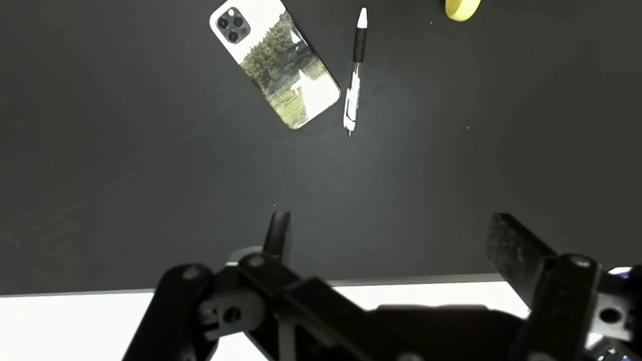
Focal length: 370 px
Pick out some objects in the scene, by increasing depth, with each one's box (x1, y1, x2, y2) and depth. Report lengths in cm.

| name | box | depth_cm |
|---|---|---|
| smartphone | [210, 0, 341, 129] | 38.6 |
| black and white pen | [344, 8, 368, 137] | 41.8 |

